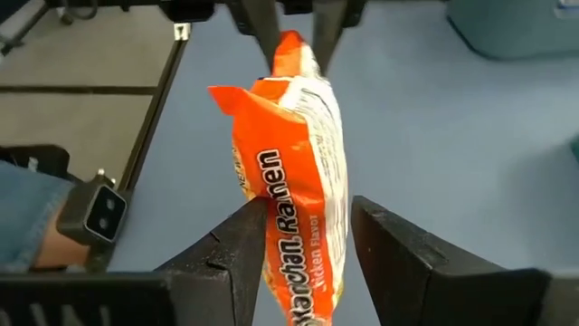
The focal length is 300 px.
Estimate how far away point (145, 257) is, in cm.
27.1
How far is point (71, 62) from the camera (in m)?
1.721
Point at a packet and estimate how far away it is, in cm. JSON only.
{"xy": [288, 141], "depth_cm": 9.6}
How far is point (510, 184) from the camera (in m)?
0.311
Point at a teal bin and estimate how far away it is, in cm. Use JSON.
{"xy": [509, 28], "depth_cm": 38.3}
